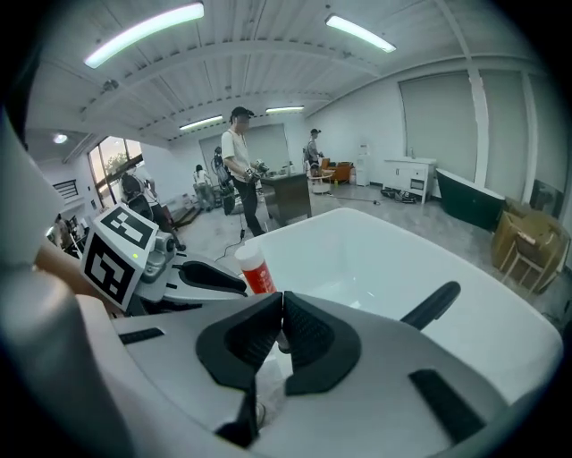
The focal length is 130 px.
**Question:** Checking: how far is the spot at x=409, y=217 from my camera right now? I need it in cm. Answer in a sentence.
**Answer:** From the lens, the spot at x=409, y=217 is about 165.2 cm away.

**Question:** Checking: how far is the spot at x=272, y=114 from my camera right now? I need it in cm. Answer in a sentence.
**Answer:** From the lens, the spot at x=272, y=114 is about 409.4 cm away.

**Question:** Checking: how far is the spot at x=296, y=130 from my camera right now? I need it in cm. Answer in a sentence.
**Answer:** From the lens, the spot at x=296, y=130 is about 451.4 cm away.

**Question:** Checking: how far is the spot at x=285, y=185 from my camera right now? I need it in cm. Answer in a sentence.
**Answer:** From the lens, the spot at x=285, y=185 is about 165.0 cm away.

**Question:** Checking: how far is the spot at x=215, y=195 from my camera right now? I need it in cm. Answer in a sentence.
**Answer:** From the lens, the spot at x=215, y=195 is about 498.8 cm away.

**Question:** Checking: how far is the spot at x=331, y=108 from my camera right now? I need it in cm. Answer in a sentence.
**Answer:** From the lens, the spot at x=331, y=108 is about 349.7 cm away.

